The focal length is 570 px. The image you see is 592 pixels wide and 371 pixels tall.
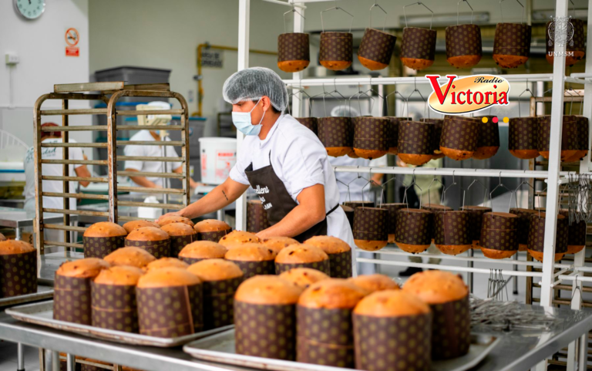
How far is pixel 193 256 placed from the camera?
58.9 inches

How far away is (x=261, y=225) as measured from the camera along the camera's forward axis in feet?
11.0

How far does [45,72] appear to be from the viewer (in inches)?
244

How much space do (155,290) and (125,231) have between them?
691mm

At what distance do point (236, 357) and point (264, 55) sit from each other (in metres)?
8.83

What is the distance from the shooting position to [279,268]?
1.43 metres

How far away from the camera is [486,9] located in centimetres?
720

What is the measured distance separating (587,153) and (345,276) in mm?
2013

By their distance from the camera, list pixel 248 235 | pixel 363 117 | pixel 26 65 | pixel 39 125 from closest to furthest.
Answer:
1. pixel 248 235
2. pixel 39 125
3. pixel 363 117
4. pixel 26 65

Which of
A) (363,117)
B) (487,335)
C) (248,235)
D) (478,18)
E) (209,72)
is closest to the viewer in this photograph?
(487,335)

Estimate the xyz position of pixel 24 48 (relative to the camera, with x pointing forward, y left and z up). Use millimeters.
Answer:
(6035, 2858, 1435)

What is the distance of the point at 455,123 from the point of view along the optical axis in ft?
9.72

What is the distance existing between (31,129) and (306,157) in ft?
14.7

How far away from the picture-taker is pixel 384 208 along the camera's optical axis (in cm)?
337

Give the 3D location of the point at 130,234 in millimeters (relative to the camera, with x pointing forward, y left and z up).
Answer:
(1728, 498, -146)

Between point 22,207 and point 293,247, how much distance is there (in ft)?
15.0

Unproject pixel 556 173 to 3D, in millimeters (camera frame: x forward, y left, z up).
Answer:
(2705, -1227, 58)

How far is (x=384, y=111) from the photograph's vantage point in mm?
7527

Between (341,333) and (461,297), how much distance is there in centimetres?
28

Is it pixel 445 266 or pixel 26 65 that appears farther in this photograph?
pixel 26 65

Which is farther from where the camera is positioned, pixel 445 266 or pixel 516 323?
pixel 445 266

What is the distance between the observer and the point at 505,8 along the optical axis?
7.10m

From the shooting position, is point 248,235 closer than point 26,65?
Yes
